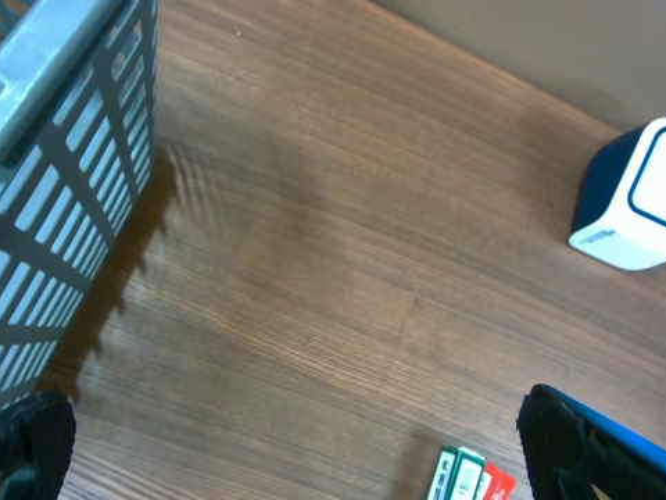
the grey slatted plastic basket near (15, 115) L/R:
left
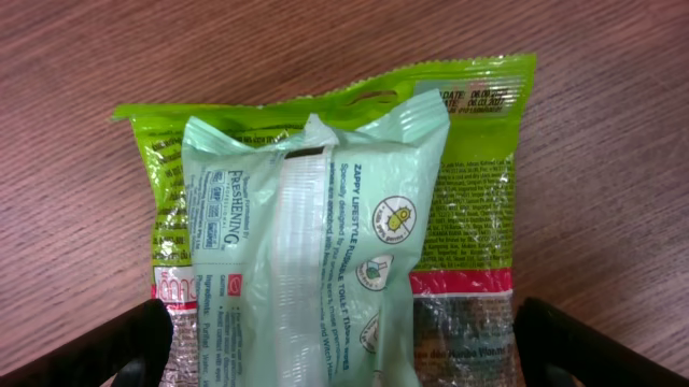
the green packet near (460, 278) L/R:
right
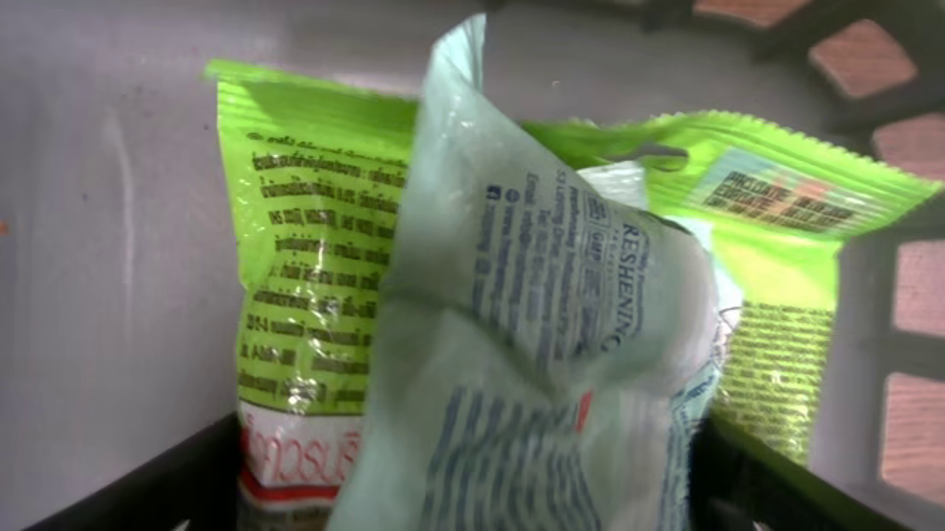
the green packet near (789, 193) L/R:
right
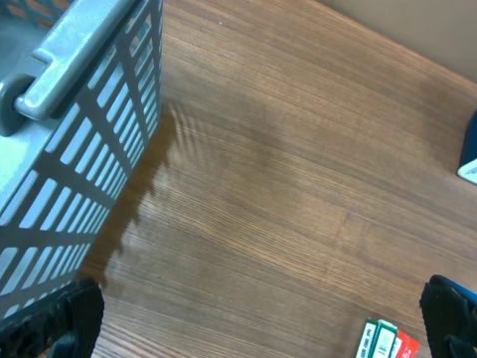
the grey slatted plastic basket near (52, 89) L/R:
left
